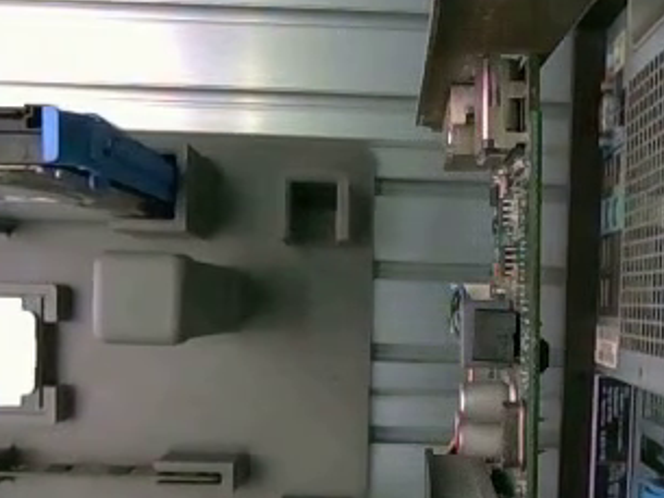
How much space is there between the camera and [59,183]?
287 millimetres

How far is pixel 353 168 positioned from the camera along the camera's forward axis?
1.350 ft

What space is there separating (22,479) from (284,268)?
159 millimetres

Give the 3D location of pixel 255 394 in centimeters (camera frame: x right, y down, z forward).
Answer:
(-3.6, 7.0, 40.9)

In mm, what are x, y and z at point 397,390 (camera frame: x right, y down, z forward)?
(32, 68, 409)

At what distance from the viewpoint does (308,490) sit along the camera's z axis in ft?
1.329

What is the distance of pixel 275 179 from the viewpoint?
16.33 inches

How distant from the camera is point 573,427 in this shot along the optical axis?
1.262 feet

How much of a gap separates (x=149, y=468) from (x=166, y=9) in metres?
0.217

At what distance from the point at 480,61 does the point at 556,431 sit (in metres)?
0.294

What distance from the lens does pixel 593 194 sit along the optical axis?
38.8 cm

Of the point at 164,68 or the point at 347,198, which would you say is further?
the point at 164,68

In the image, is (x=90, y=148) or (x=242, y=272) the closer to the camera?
(x=90, y=148)

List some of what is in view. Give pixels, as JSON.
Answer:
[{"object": "gpu", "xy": [525, 338]}]

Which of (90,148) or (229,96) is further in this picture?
(229,96)

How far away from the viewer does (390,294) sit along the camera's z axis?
1.351 ft

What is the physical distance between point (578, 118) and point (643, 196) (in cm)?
8.0

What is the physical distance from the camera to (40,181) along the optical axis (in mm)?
282
